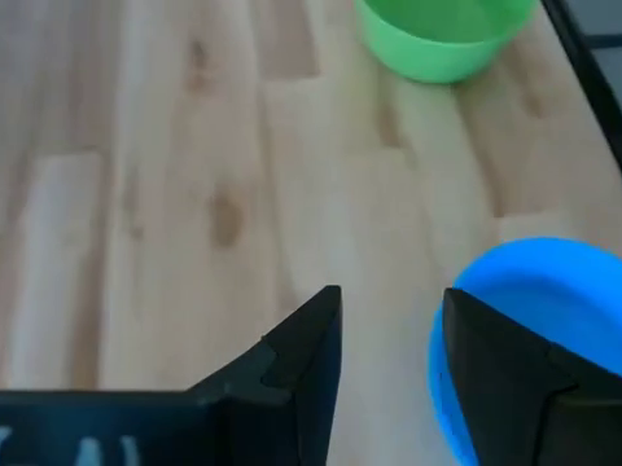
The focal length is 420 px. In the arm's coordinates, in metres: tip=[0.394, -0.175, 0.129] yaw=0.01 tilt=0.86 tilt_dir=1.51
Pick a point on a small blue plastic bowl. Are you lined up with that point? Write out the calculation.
Small blue plastic bowl: at (570, 291)
Where the gripper would land if lowered vertically: (365, 387)
Offset right in the picture ≈ 0.106 m
Offset up in the picture ≈ 0.045 m
Picture right, in the arm's axes = (cos(yaw), sin(yaw)) = (cos(0.01), sin(0.01)) = (1.000, 0.010)
Picture up, in the arm's axes = (-sin(yaw), cos(yaw)) = (-0.010, 1.000)
Move = offset right × picture right + offset up × picture up = 0.106 × (1.000, 0.010) + 0.045 × (-0.010, 1.000) = (0.106, 0.046) m
New position = tip + move = (0.394, -0.175) + (0.106, 0.046) = (0.500, -0.129) m
Distance to move = √(0.106² + 0.046²) = 0.116 m
Lined up (within 0.02 m)? 0.116 ≥ 0.02, so no
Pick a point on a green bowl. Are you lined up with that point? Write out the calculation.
Green bowl: at (412, 45)
Where the gripper would land if lowered vertically: (365, 387)
Offset right in the picture ≈ 0.025 m
Offset up in the picture ≈ 0.183 m
Picture right, in the arm's axes = (cos(yaw), sin(yaw)) = (cos(0.01), sin(0.01)) = (1.000, 0.010)
Picture up, in the arm's axes = (-sin(yaw), cos(yaw)) = (-0.010, 1.000)
Move = offset right × picture right + offset up × picture up = 0.025 × (1.000, 0.010) + 0.183 × (-0.010, 1.000) = (0.023, 0.183) m
New position = tip + move = (0.394, -0.175) + (0.023, 0.183) = (0.417, 0.008) m
Distance to move = √(0.023² + 0.183²) = 0.184 m
Lined up (within 0.02 m)? 0.184 ≥ 0.02, so no
